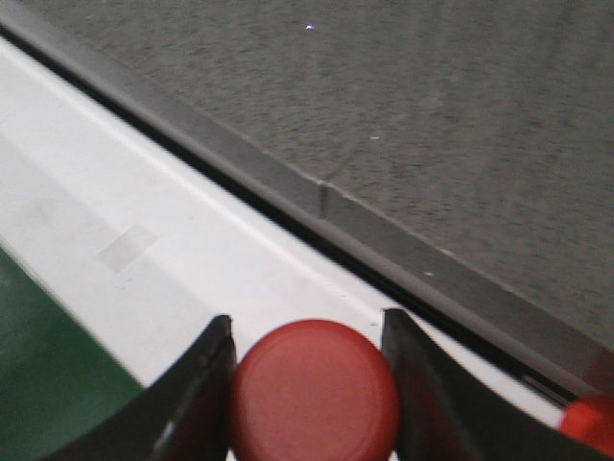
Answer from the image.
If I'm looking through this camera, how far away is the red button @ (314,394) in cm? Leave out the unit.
9.9
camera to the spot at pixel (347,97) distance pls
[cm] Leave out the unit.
38.3
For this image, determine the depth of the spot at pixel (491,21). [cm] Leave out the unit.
45.2
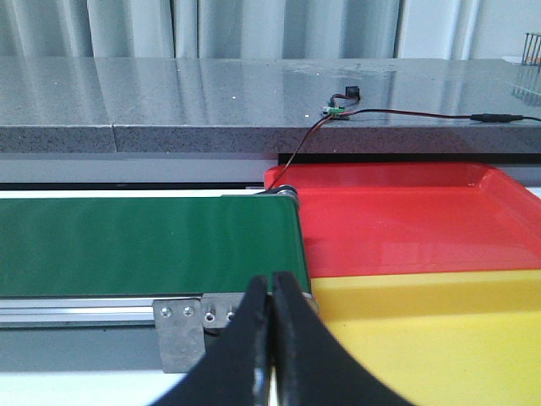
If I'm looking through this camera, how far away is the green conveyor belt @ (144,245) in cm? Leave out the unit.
34.2
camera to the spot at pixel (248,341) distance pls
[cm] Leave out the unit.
7.9
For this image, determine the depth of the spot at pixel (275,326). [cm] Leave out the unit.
8.9
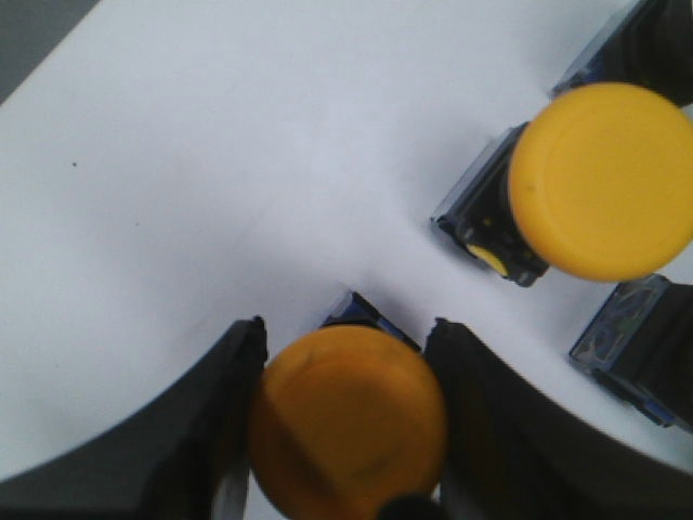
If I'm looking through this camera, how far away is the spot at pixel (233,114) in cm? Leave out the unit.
17.4
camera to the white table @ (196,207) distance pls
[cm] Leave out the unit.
17.3
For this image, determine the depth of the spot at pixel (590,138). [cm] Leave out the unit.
10.1
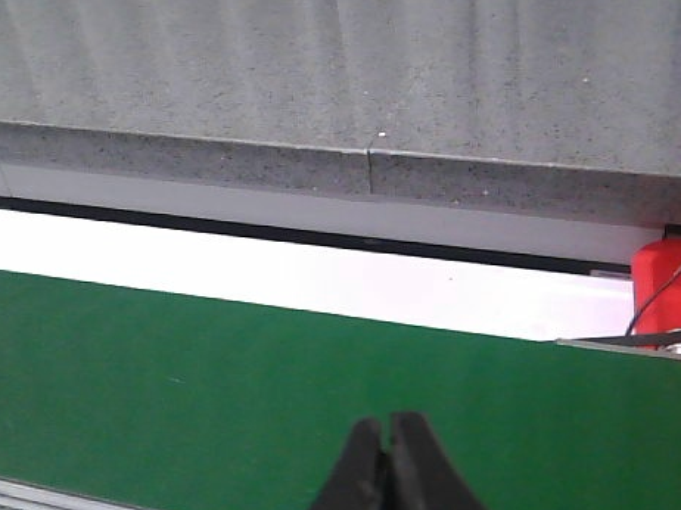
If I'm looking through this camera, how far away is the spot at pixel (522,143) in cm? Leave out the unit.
53.4
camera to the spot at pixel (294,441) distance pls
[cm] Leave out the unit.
35.2
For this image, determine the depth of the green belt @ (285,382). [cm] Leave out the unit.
38.6
